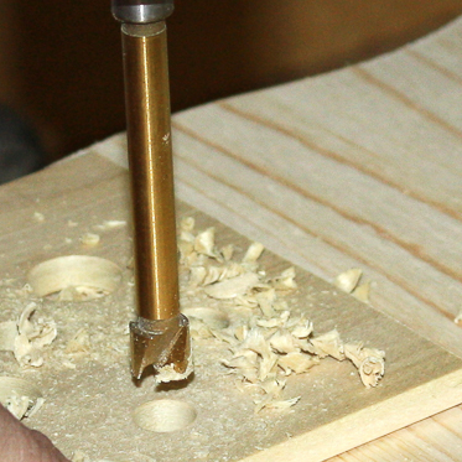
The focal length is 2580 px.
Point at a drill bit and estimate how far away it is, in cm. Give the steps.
Location: (152, 206)
Endpoints: (143, 25), (165, 379)
Size in the image = sqrt((165 - 143)**2 + (379 - 25)**2) = 355 px
True size ~ 6.2 cm
Distance from the camera = focal length * true size / size in the image = 2580 * 6.2 / 355 = 45.1 cm
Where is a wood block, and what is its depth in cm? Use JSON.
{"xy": [86, 317], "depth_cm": 50.8}
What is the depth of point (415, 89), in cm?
59.0
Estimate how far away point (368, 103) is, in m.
0.588
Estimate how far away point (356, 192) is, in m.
0.553
